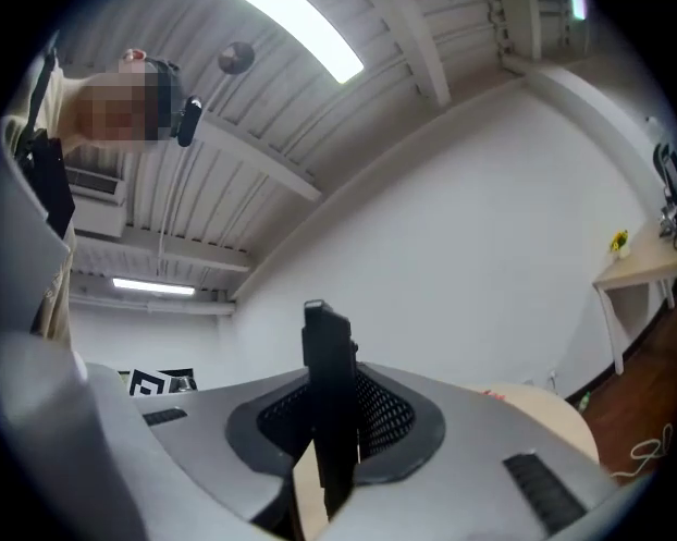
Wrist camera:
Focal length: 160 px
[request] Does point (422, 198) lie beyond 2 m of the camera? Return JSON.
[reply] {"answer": false}
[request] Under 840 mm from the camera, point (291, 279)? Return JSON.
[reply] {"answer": false}
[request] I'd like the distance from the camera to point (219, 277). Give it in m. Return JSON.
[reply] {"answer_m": 2.735}
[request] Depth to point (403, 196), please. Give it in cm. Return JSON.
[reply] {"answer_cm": 135.5}
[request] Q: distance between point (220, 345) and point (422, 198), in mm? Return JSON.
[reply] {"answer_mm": 4170}
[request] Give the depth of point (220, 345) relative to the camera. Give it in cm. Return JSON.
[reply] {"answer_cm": 282.2}
